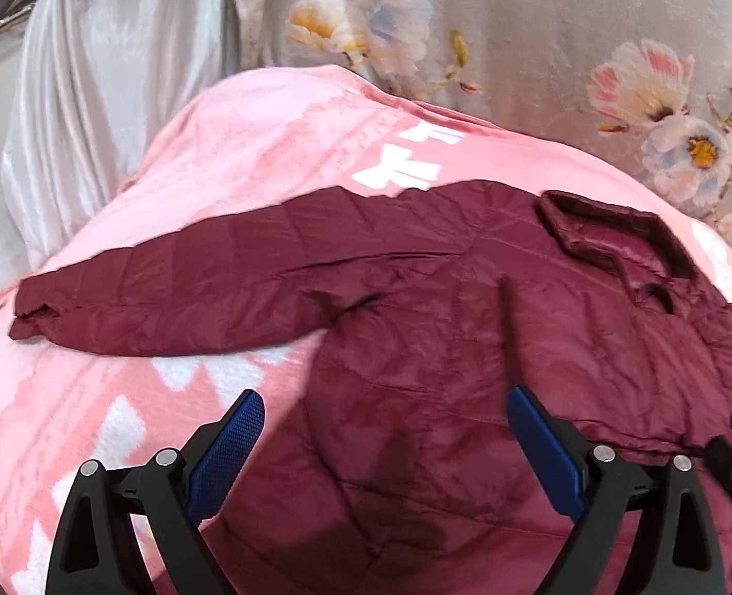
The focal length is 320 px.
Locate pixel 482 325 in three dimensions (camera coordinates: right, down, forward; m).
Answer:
(0.081, 0.020, 0.211)

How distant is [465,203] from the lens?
1.032 ft

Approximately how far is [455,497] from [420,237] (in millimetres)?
202

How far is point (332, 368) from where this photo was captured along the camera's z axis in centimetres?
18.6

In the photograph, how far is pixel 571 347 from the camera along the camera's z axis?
0.637 feet

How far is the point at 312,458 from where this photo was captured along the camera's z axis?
151 millimetres

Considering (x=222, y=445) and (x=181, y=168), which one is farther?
(x=181, y=168)

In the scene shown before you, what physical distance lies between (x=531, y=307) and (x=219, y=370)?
0.233m

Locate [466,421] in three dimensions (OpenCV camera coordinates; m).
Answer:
(0.057, 0.071, 0.165)

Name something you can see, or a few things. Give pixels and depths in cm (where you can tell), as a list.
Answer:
- dark red puffer jacket [434,350]: 19.8 cm
- white satin curtain [100,92]
- grey floral cloth [538,39]
- pink blanket [261,144]: 39.1 cm

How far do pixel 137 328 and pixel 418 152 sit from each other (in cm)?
40.5

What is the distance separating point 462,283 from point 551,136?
1.381 ft

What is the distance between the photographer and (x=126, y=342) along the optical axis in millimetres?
193

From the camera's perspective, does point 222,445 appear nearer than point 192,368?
Yes

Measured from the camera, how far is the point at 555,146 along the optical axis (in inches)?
16.86

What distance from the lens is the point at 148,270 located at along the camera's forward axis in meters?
0.246

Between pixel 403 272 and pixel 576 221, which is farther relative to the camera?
pixel 576 221

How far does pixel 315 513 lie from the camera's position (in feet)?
0.425
